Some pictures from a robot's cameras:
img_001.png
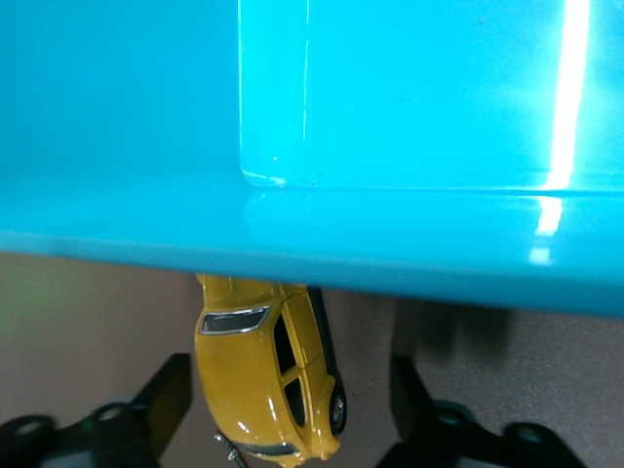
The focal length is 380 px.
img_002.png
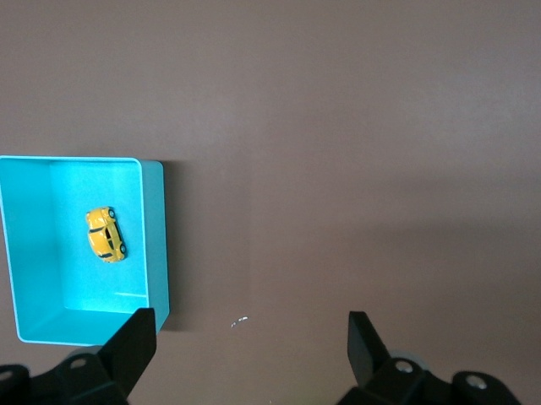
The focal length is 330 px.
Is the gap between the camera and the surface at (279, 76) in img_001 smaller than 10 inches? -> Yes
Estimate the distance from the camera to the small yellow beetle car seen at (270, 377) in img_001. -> It's 5.3 inches away.
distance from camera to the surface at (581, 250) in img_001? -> 2.3 inches from the camera.
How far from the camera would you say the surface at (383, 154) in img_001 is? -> About 5.5 inches from the camera.
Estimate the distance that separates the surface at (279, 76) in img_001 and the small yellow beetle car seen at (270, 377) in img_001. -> Just about 4.6 inches.
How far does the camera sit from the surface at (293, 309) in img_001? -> That's 5.7 inches.
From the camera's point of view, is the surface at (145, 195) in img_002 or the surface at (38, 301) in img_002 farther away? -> I think the surface at (38, 301) in img_002.
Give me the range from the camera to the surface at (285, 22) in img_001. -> About 5.9 inches from the camera.
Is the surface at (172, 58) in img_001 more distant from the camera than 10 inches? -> No
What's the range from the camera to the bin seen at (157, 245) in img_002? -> Close to 22.5 inches.
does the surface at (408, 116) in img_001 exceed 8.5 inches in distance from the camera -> No
